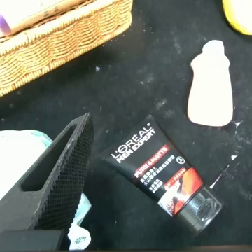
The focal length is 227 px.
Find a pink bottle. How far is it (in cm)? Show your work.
Pixel: (212, 84)
Opposite edges: (192, 83), (231, 83)
Size in the image = 231 - 192 = 39 px
True size ≈ 5.0 cm
Depth = focal length × true size / size in the image = 227 × 5.0 / 39 = 29.1 cm
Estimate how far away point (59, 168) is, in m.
0.082
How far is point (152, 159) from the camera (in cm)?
23.6
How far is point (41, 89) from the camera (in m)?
0.254
